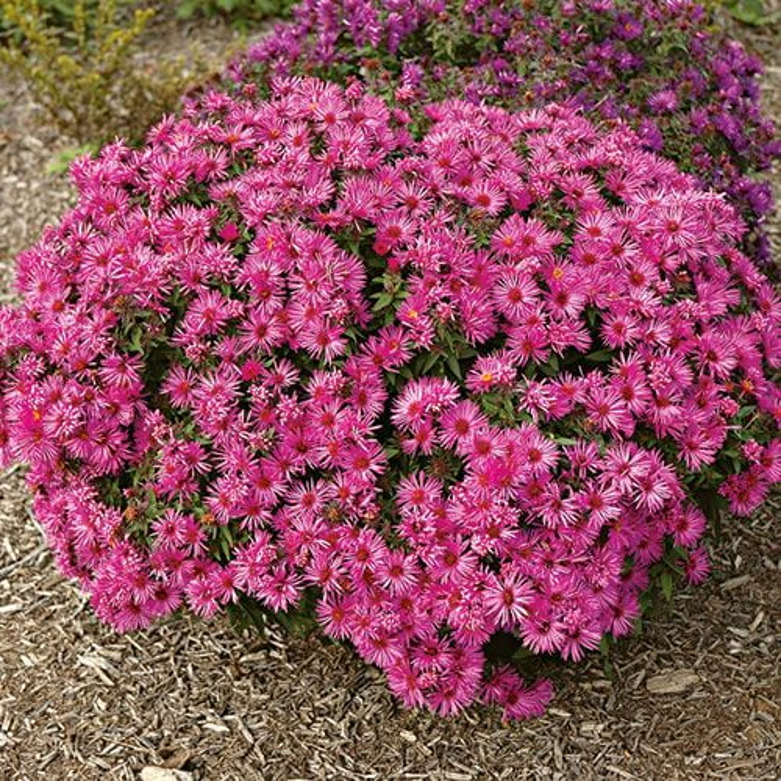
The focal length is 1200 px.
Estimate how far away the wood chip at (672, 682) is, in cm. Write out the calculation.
Edges: (646, 689), (699, 677)
Actual size: about 13.9 cm
Size in pixels = sqrt((699 - 646)^2 + (689 - 677)^2) = 54 px
Depth = focal length * actual size / size in pixels = 1200 * 13.9 / 54 = 308.9 cm
